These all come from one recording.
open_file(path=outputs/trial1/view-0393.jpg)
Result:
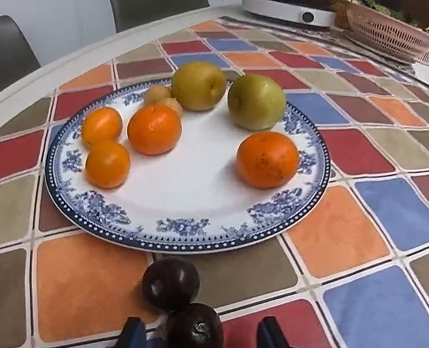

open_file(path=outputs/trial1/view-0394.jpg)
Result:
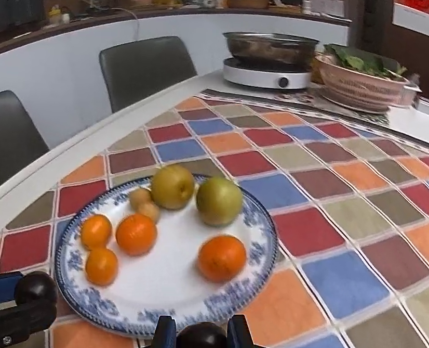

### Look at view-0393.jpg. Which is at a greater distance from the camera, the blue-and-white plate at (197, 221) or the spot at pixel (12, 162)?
The spot at pixel (12, 162)

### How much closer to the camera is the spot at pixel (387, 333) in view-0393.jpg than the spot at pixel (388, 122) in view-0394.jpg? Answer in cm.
51.2cm

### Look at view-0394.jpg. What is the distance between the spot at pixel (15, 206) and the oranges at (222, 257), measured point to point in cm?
About 32.0cm

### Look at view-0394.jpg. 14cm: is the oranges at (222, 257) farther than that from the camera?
Yes

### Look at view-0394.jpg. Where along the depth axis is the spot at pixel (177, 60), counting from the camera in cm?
About 102.5cm

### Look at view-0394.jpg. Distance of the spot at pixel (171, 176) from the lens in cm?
About 31.5cm

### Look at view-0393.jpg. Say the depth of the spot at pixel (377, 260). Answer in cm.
About 16.6cm

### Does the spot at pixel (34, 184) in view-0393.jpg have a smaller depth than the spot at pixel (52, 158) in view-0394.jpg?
Yes

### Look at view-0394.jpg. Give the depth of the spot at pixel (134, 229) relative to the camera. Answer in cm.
About 26.2cm

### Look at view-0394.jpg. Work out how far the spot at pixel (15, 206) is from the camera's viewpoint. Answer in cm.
About 35.8cm

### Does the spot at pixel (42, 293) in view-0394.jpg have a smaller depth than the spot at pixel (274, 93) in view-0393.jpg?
Yes

